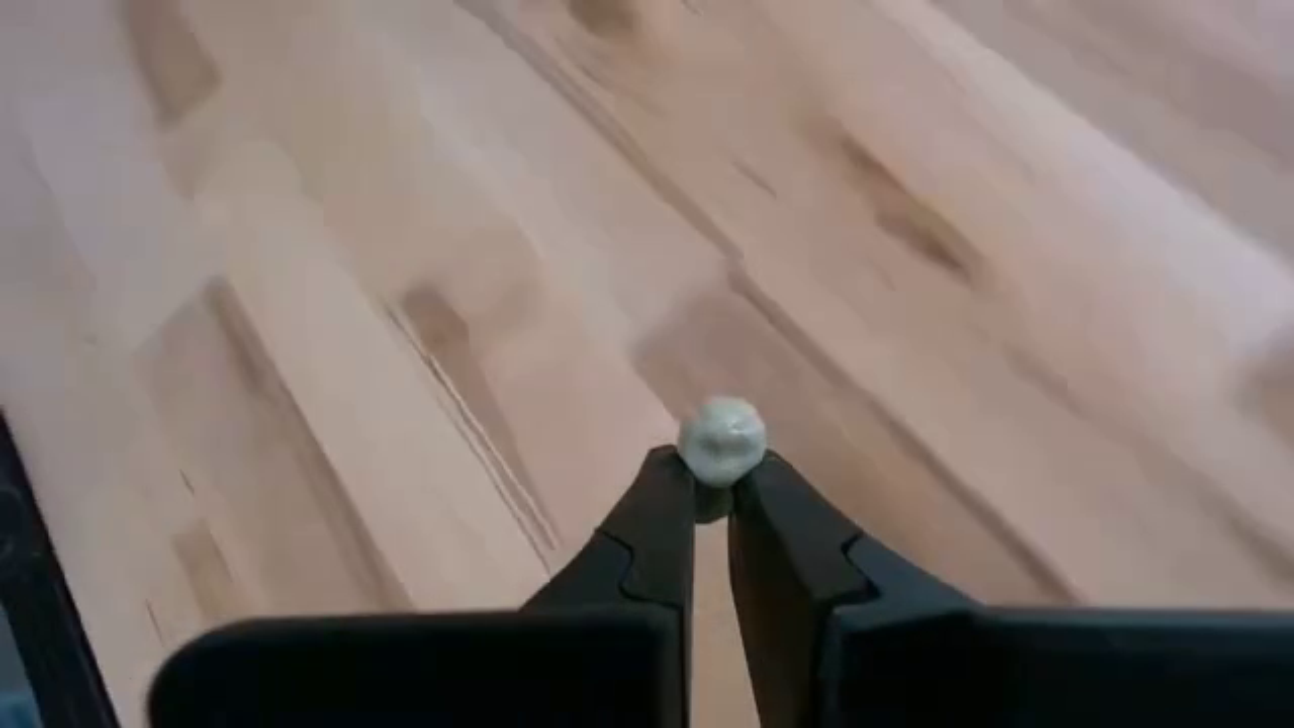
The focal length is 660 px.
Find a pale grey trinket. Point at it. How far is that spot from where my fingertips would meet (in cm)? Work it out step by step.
Where the fingertips would meet: at (723, 474), depth ≈ 10.9 cm
Pale grey trinket: at (722, 433), depth ≈ 9.8 cm
Forward = object depth - fingertip depth = 9.8 - 10.9 = -1.1 cm
Right of the fingertips ≈ -0.1 cm
Down from the fingertips ≈ -0.8 cm
Straight-line distance = √(forward² + right² + down²) = √((-1.1)² + (-0.1)² + (-0.8)²) = 1.4 cm
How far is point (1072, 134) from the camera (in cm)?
17.1
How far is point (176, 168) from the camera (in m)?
0.25
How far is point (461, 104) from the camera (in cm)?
22.2
